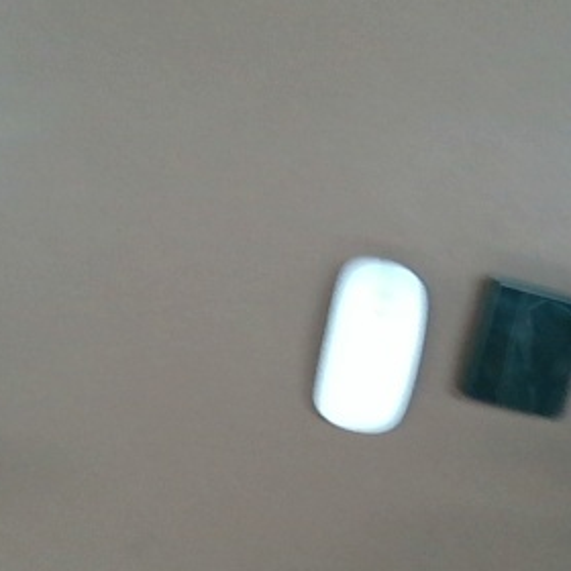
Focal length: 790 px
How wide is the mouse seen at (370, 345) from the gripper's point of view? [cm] To fit around the mouse seen at (370, 345), the fingers should spread 6.5 centimeters.
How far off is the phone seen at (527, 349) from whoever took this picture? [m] Measured from the camera, the phone seen at (527, 349) is 0.526 meters away.
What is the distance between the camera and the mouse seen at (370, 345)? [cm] The mouse seen at (370, 345) lies at roughly 50.7 centimeters from the camera.
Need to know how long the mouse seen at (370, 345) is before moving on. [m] Taking its longest dimension, the mouse seen at (370, 345) measures about 0.114 meters.
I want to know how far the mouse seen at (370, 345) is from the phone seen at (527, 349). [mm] Measured point to point, the mouse seen at (370, 345) and the phone seen at (527, 349) are 109 millimeters apart.
